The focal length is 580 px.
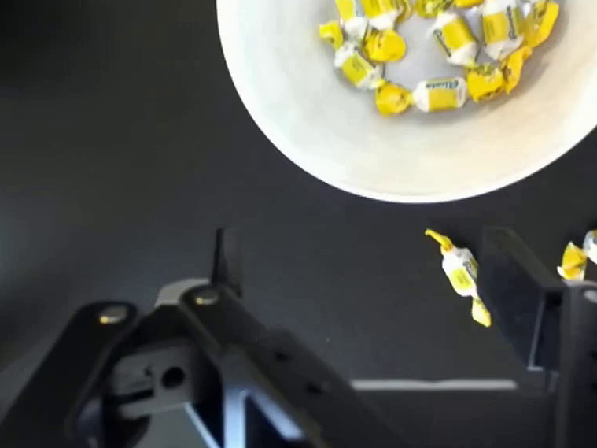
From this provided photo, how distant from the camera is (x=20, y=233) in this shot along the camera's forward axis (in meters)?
0.438

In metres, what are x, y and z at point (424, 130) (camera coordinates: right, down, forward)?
(0.060, -0.045, 0.280)

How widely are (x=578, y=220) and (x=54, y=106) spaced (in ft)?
1.089

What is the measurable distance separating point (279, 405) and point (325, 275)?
0.263 m

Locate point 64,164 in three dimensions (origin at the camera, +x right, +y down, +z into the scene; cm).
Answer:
(-16.8, -4.3, 40.1)

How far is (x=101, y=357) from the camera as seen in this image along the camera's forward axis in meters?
0.099

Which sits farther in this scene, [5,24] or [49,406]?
[5,24]

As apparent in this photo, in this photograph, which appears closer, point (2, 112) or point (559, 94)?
point (559, 94)

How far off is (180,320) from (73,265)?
13.42 inches

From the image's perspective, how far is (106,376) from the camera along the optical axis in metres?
0.096

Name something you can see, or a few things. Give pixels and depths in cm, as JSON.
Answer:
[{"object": "white bowl", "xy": [407, 157], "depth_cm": 26.4}, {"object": "loose candy", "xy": [460, 272], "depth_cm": 30.1}]

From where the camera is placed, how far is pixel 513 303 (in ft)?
0.485

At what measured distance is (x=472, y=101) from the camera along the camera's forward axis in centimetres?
27.4

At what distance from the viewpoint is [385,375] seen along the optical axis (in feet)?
1.150

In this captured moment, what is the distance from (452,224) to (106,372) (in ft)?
0.797

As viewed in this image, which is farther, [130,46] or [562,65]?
[130,46]

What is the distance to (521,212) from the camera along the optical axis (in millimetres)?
296

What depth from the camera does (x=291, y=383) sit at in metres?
0.089
